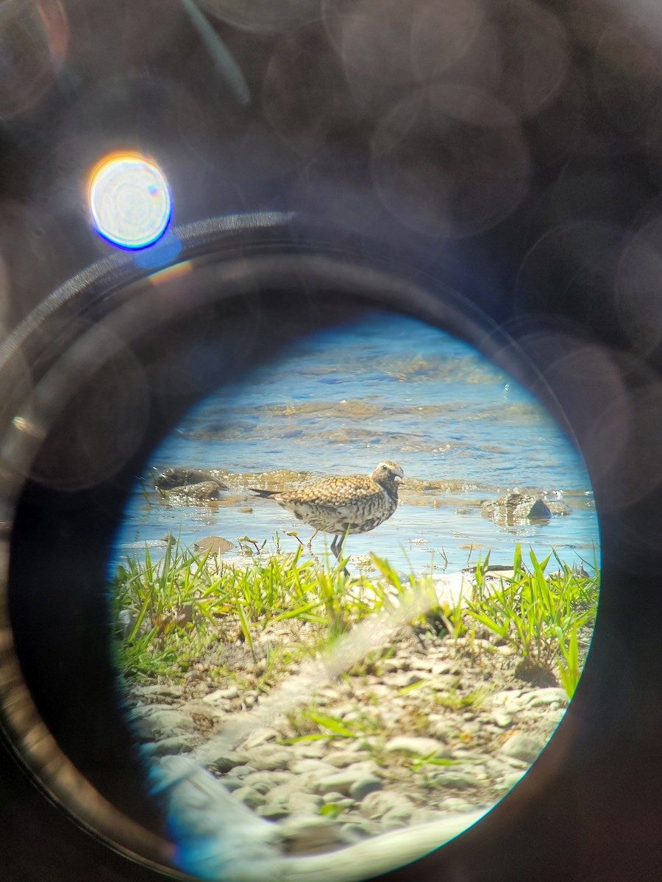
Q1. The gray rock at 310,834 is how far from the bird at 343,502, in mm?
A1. 480

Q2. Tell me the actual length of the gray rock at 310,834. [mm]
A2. 88

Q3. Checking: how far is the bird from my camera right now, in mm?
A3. 1061

